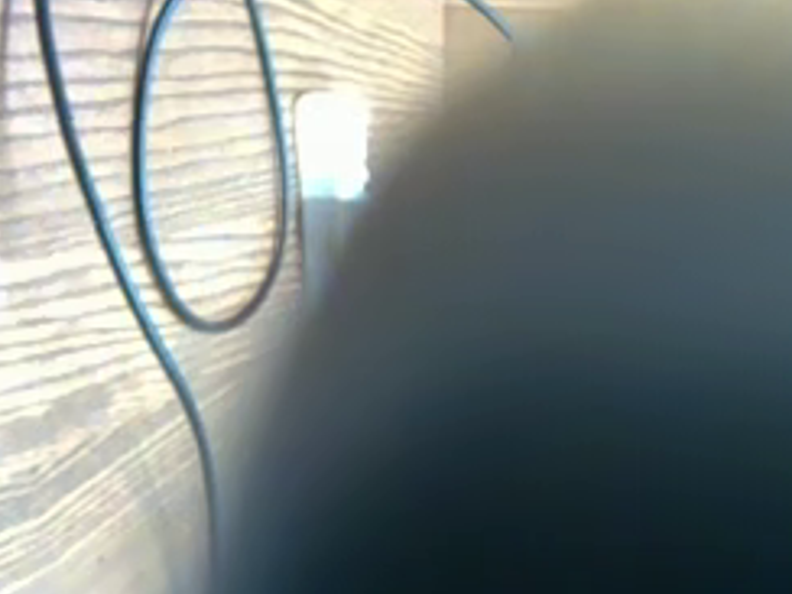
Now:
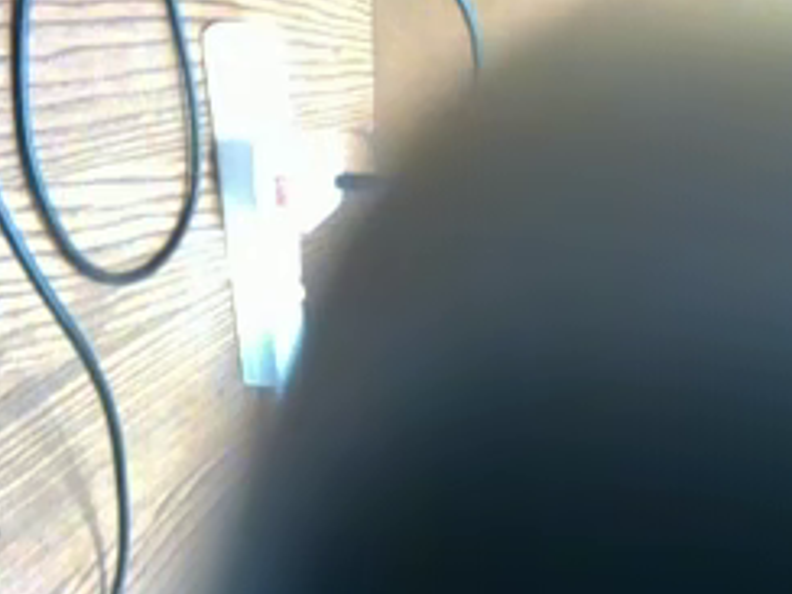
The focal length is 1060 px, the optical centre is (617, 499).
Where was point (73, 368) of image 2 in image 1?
[172, 409]
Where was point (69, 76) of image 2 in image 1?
[180, 143]
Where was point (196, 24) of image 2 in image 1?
[289, 94]
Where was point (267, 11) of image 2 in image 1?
[352, 81]
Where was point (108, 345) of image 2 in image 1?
[204, 388]
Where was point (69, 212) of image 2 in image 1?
[175, 266]
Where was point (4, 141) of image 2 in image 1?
[124, 202]
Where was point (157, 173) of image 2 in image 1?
[251, 231]
